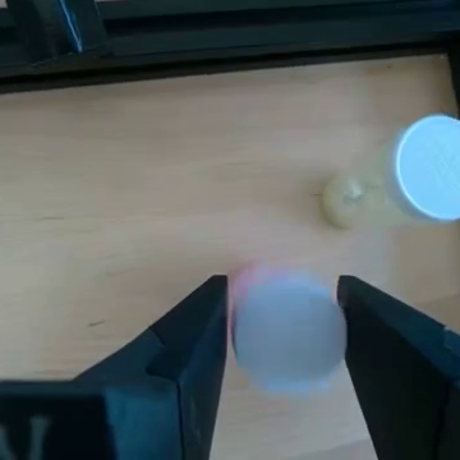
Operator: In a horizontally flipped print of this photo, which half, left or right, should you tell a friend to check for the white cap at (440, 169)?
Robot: left
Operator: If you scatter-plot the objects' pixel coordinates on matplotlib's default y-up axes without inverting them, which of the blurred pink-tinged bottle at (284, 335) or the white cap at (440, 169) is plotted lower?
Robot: the white cap
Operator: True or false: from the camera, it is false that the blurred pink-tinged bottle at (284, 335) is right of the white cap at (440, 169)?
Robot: true
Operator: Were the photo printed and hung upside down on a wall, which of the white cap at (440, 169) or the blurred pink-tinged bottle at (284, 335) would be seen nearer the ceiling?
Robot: the blurred pink-tinged bottle
